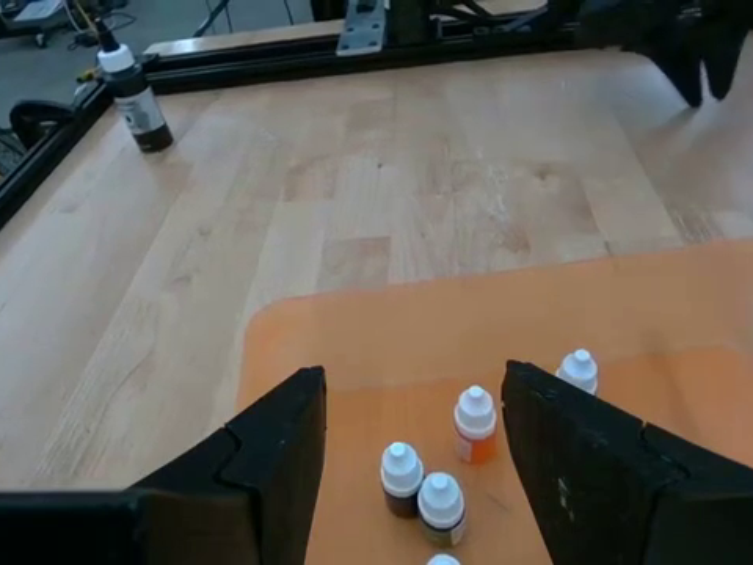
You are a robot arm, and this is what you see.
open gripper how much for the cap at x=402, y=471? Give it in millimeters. 16
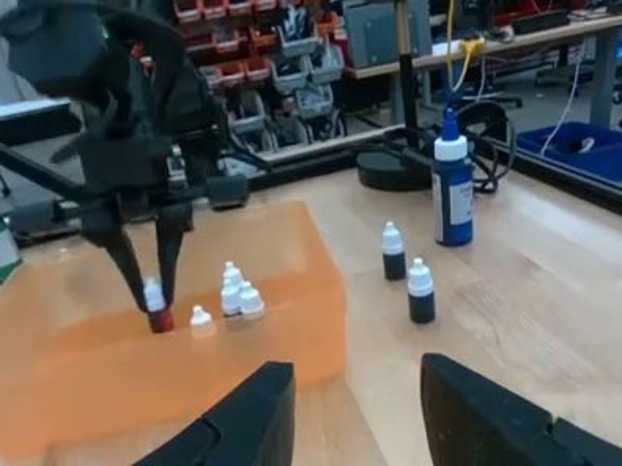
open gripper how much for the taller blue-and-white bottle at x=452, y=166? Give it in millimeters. 33
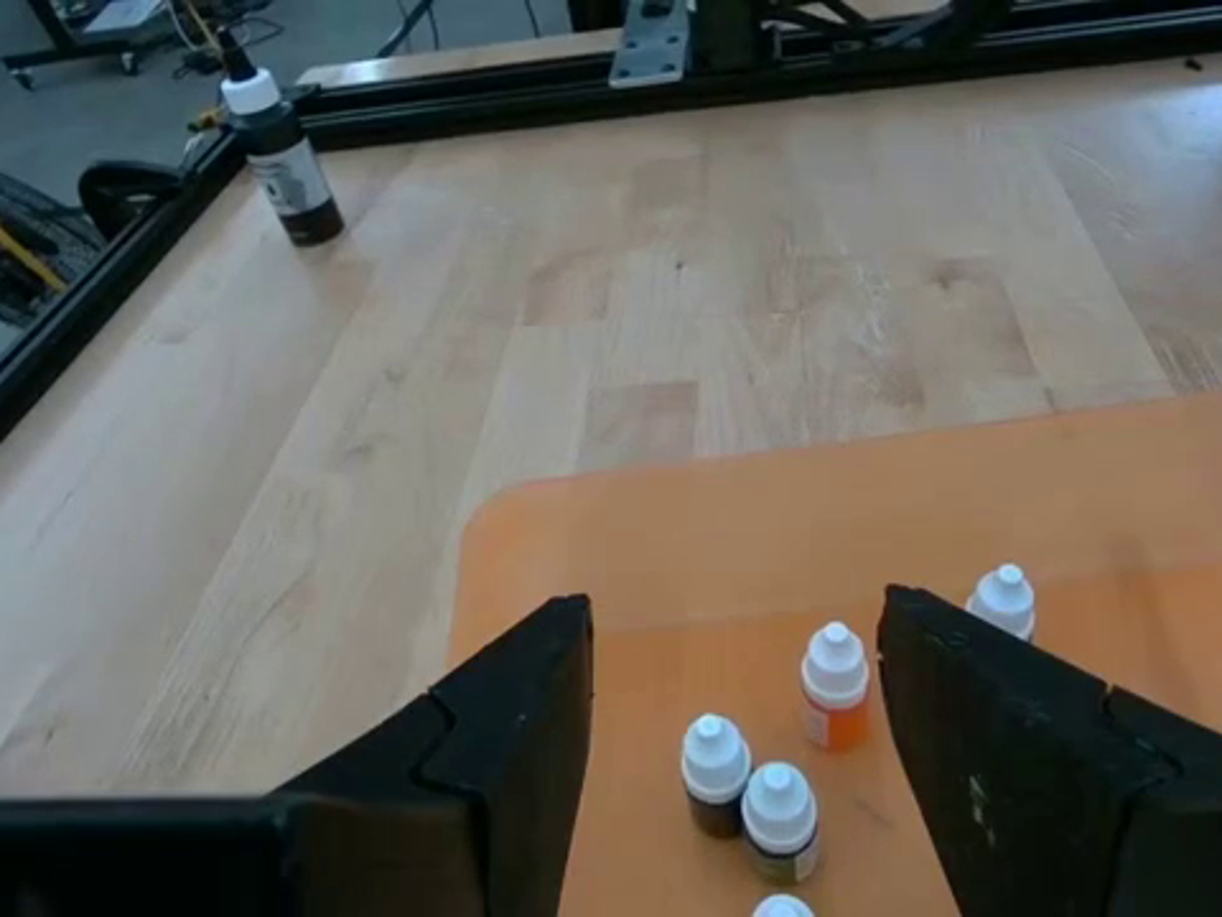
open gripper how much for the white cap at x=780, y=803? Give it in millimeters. 17
